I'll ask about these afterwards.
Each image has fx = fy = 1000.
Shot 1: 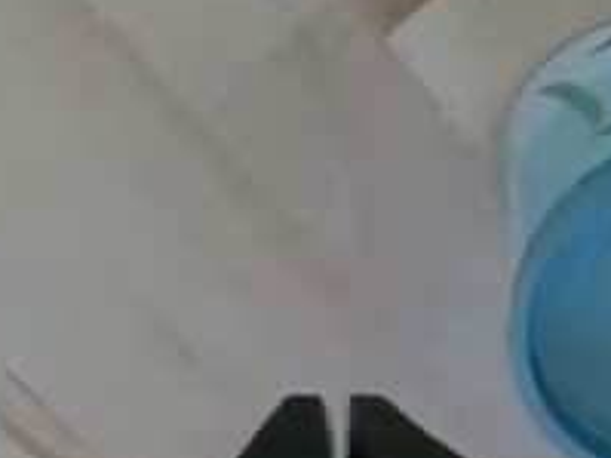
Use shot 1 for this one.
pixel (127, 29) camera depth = 9.3 inches.
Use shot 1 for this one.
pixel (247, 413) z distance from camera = 10.8 inches.
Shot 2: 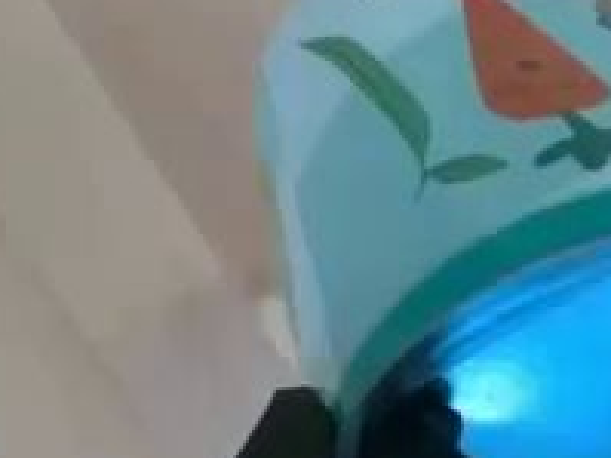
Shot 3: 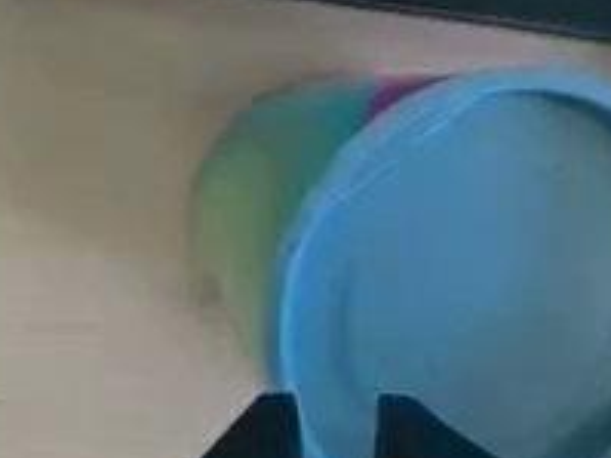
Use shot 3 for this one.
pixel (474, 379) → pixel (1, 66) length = 4.1 inches.
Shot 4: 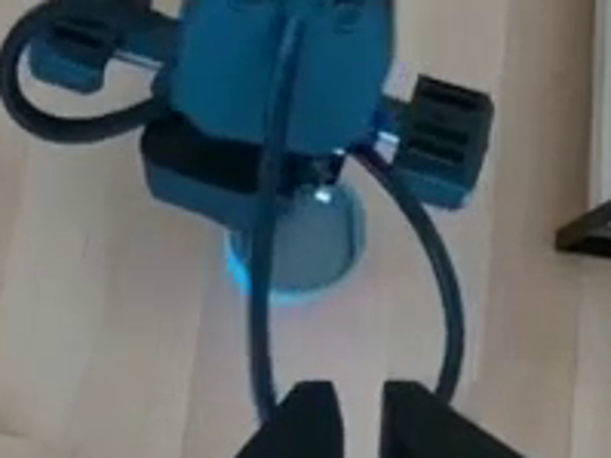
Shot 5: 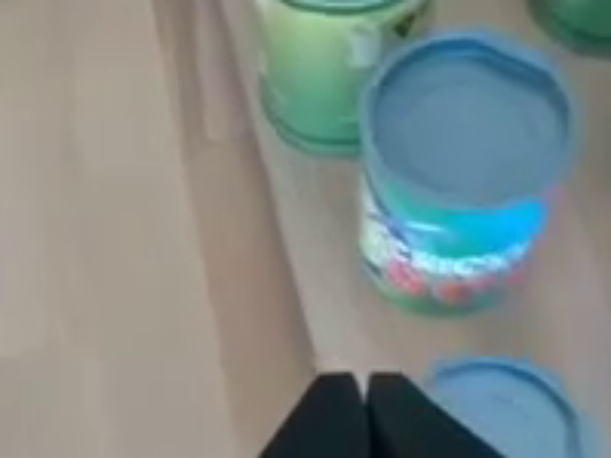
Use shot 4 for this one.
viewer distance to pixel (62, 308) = 18.4 inches.
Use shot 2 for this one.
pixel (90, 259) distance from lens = 11.6 inches.
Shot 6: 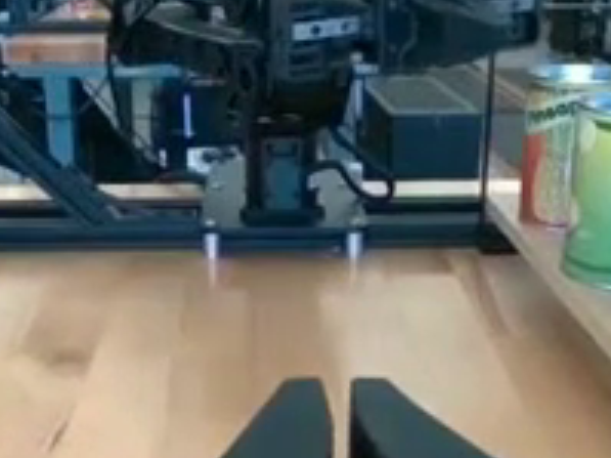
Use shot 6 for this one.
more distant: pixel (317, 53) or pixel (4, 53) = Pixel (4, 53).
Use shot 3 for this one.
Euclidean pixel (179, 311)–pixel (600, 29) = 3.8 inches.
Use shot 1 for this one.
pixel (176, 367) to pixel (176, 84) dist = 3.1 inches.
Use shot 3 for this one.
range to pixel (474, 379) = 5.6 inches.
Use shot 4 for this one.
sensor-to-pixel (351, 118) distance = 11.7 inches.
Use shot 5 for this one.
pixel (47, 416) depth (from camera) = 15.6 inches.
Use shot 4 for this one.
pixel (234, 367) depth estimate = 18.7 inches.
